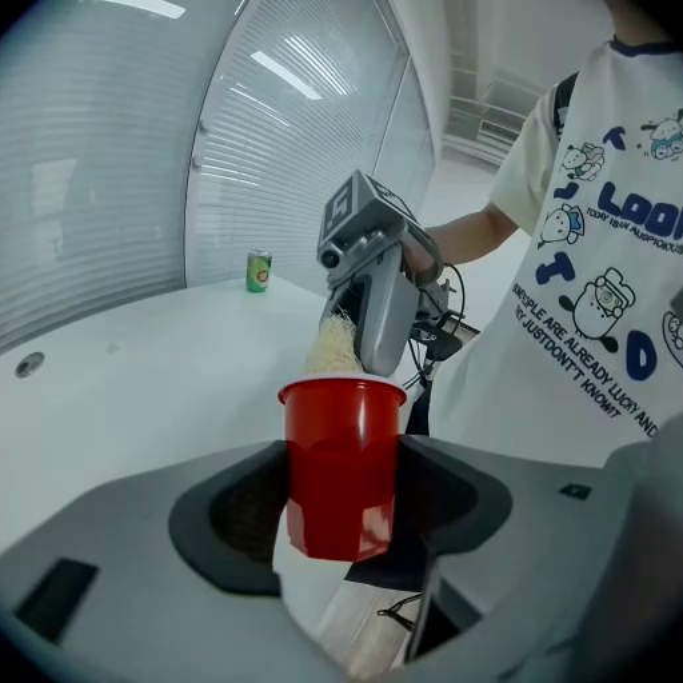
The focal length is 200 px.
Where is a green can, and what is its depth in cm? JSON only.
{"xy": [258, 268], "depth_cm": 48.2}
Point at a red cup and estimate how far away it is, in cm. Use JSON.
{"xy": [342, 430], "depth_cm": 7.4}
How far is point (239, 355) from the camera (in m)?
0.312
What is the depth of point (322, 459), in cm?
7.1
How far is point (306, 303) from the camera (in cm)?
55.1
